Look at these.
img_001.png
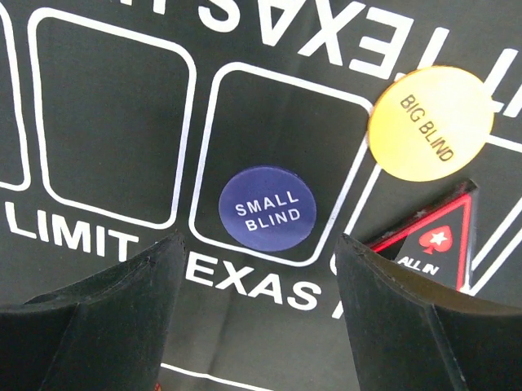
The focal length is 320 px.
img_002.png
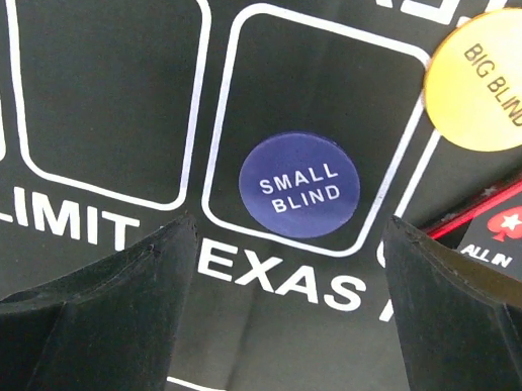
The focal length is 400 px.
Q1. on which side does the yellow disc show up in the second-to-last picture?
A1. right

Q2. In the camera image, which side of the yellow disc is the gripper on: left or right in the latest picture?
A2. left

